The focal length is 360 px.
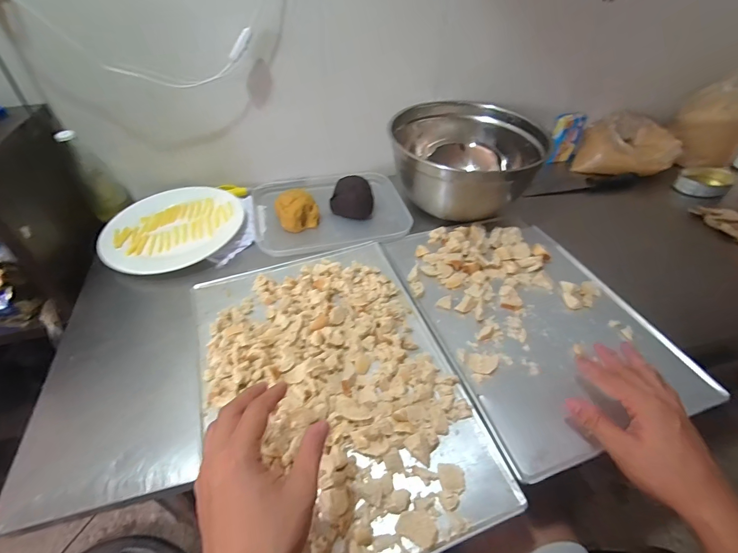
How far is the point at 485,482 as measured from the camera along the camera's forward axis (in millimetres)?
407

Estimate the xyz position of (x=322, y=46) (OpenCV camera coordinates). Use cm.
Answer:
(-8.7, -43.1, 67.2)

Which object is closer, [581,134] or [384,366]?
[384,366]

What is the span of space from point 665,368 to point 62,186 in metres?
1.028

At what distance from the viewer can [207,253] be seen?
656 mm

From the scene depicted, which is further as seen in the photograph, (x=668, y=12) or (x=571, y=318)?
(x=668, y=12)

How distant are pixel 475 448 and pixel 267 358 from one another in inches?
11.21

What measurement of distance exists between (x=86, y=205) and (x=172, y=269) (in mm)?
243

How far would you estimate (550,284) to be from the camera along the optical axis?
0.619 m

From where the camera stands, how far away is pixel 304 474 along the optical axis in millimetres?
284

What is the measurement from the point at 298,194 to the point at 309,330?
1.008ft

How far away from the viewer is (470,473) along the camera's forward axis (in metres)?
0.411

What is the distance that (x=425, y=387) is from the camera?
465mm

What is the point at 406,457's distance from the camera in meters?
0.424

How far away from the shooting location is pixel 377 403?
0.449m

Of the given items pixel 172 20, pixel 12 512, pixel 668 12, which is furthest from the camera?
pixel 668 12

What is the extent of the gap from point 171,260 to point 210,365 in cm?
25.8

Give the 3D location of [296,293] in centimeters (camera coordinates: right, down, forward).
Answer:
(-11.6, 2.8, 57.7)

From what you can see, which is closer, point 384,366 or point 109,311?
point 384,366

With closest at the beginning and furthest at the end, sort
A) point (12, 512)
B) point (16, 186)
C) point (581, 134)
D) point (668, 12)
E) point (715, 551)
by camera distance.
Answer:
1. point (715, 551)
2. point (12, 512)
3. point (16, 186)
4. point (581, 134)
5. point (668, 12)

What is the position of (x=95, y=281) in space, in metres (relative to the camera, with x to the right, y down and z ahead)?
(-0.456, 0.008, 0.600)

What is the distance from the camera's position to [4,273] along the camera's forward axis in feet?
1.940

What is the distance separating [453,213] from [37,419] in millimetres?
710
